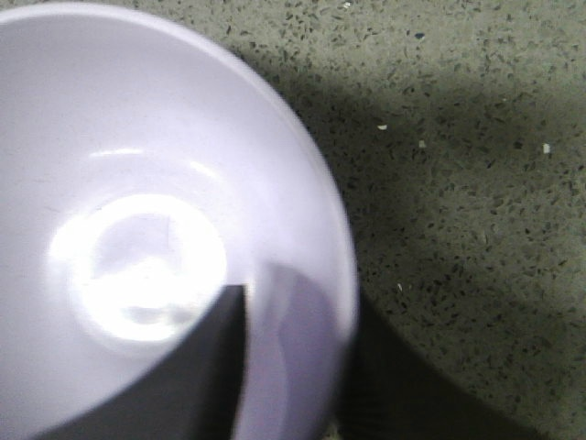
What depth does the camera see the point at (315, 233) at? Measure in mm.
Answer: Looks like 106 millimeters.
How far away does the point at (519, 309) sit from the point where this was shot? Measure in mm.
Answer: Around 151 millimeters.
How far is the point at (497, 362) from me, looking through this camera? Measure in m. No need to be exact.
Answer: Its depth is about 0.15 meters.
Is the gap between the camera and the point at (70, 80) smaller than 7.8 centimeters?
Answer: No
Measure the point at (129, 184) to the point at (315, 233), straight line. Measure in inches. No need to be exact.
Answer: About 3 inches.
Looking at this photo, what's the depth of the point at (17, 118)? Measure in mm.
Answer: I'd estimate 128 millimeters.
